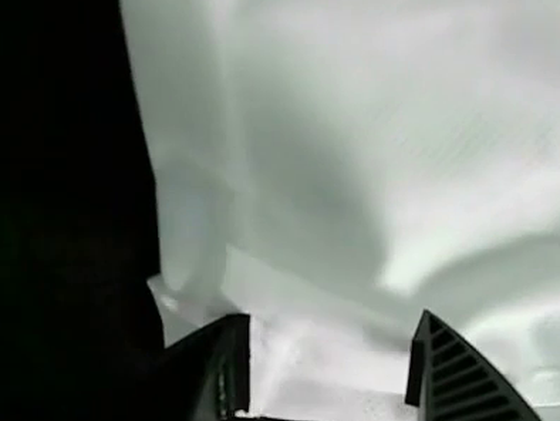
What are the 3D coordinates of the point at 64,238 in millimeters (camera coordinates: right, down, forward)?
(-49, 6, 149)

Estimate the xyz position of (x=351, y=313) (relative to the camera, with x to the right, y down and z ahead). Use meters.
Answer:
(0.017, 0.025, 0.156)

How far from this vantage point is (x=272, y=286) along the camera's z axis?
152 millimetres

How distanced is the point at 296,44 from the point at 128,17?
0.03 metres

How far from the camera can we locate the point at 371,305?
155 millimetres

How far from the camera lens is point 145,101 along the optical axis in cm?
13.5

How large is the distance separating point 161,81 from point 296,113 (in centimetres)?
2.8

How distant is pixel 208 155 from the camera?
0.457 feet

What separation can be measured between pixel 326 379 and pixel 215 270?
1.69 inches

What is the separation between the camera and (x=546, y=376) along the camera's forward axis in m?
0.16

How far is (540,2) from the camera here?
12.2 centimetres

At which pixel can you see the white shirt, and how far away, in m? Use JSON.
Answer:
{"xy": [459, 108], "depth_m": 0.133}

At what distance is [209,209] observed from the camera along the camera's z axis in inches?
5.71

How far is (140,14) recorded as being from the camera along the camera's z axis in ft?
0.41

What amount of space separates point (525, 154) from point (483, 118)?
1.3 centimetres
